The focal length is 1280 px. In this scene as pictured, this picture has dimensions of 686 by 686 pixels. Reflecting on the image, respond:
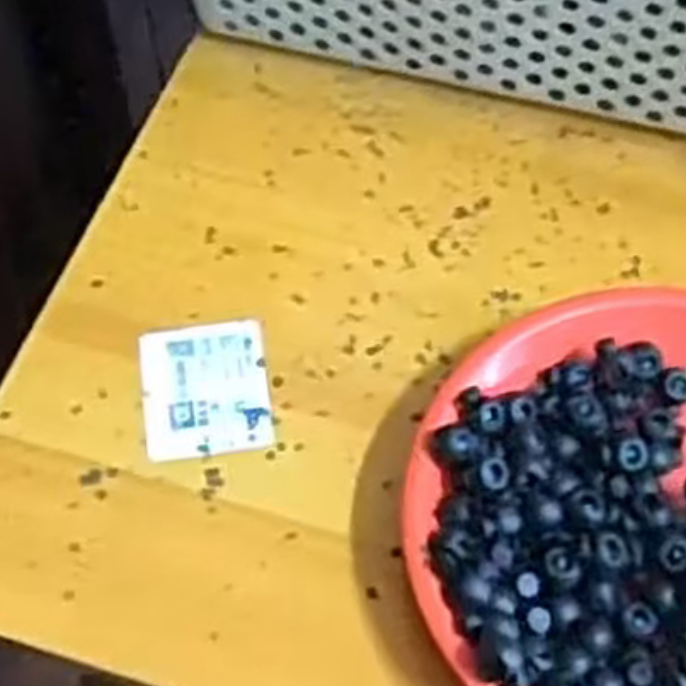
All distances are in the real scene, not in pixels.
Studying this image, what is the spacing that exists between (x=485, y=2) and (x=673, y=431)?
19.8 centimetres

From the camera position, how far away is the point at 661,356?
50.7 centimetres

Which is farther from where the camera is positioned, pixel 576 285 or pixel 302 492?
pixel 576 285

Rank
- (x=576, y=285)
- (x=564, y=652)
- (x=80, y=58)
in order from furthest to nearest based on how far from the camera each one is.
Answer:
(x=80, y=58) > (x=576, y=285) > (x=564, y=652)

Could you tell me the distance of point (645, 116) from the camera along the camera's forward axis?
57.8 cm

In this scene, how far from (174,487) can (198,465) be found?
0.013m

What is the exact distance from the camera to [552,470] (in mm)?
474

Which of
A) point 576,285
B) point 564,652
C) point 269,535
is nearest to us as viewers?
point 564,652

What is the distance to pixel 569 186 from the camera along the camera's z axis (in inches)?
22.53

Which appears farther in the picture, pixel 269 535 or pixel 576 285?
pixel 576 285

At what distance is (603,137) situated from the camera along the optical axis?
58.7 centimetres

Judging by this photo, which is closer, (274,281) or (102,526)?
(102,526)

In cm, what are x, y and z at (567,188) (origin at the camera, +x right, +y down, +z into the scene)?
(10.1, -6.9, 57.1)

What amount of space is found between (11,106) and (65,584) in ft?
1.250

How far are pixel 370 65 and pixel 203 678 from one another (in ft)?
0.972

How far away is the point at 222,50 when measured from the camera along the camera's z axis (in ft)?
2.025

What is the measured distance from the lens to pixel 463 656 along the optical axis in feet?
1.425

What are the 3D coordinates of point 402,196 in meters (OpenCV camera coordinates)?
(0.027, -0.066, 0.573)

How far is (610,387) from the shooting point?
19.61 inches

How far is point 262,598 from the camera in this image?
1.570 feet

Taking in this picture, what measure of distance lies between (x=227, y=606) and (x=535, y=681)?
0.387 feet

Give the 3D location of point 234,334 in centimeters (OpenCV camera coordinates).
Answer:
(-4.5, -0.4, 53.6)

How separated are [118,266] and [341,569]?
17.0cm
